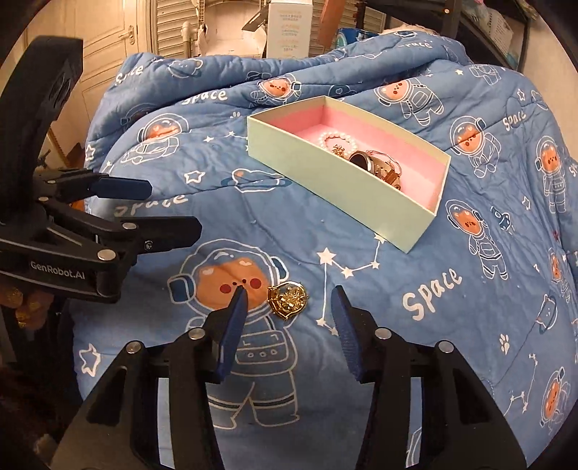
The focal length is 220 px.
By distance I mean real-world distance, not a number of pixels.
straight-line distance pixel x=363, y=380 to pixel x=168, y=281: 128 mm
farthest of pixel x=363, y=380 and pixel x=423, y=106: Pixel x=423, y=106
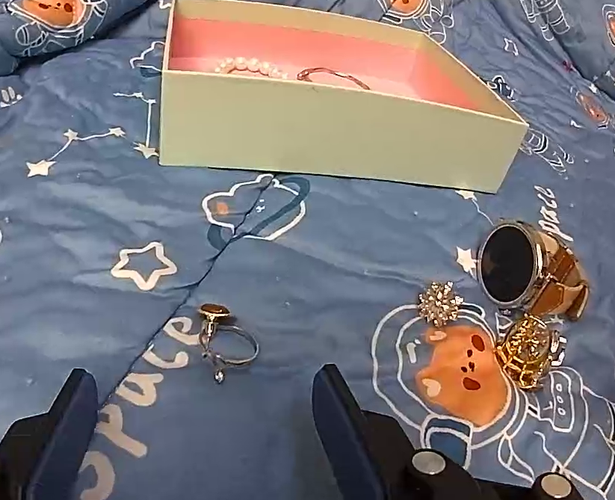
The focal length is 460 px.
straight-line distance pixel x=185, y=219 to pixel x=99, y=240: 37 mm
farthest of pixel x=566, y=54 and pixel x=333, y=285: Pixel x=566, y=54
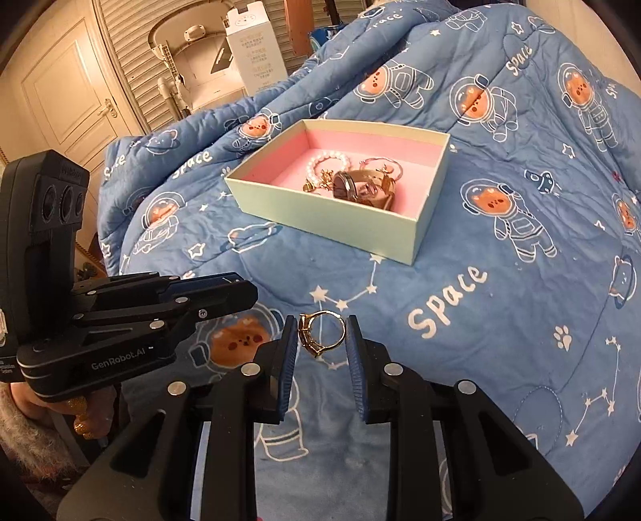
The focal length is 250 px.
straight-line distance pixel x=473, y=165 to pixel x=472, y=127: 65 mm
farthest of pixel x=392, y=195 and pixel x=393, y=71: Pixel x=393, y=71
